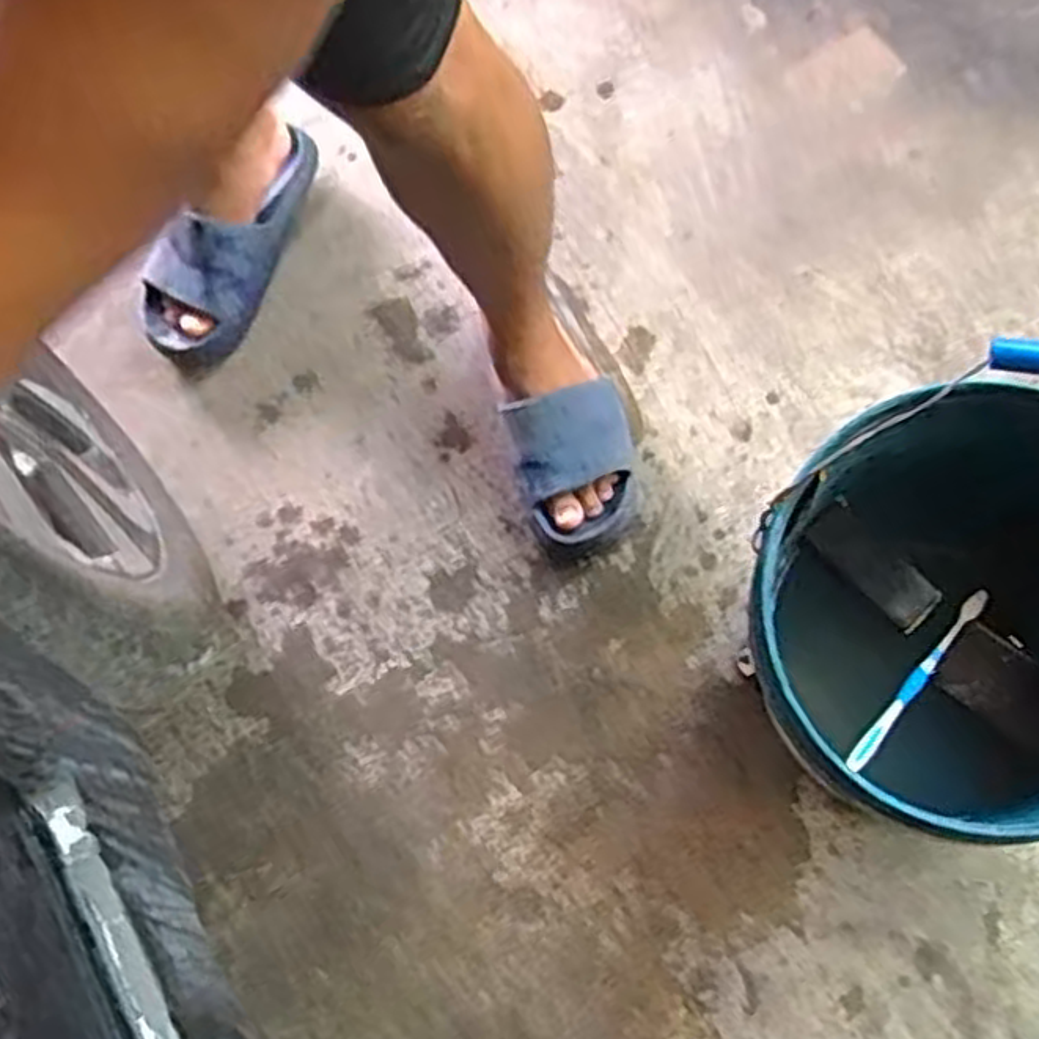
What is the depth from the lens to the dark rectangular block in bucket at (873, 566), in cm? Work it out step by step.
Opposite edges: (813, 515), (928, 616)
Actual size across the view ≈ 12.4 cm
Size in pixels = √((928 - 813)² + (616 - 515)²) = 153 px
Focal length ≈ 1020 px
Distance from the camera = focal length × actual size / size in pixels = 1020 × 12.4 / 153 = 82.7 cm
